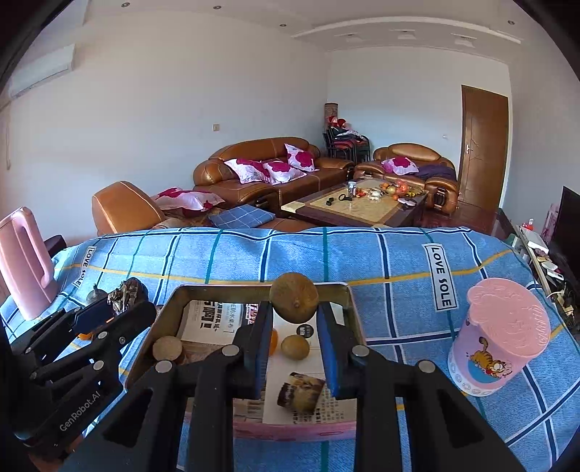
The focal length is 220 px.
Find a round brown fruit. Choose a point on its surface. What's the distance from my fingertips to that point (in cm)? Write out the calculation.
Where the fingertips would meet: pixel (294, 311), depth ~ 12.9 cm
Round brown fruit: pixel (295, 297), depth ~ 11.4 cm
Ahead = object depth - fingertip depth = 11.4 - 12.9 = -1.5 cm
Right of the fingertips ~ 0.0 cm
Down from the fingertips ~ -1.2 cm
Straight-line distance = sqrt(ahead**2 + right**2 + down**2) = sqrt((-1.5)**2 + 0.0**2 + (-1.2)**2) = 1.9 cm
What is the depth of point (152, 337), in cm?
17.8
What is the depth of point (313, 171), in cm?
282.9
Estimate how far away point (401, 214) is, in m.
1.37
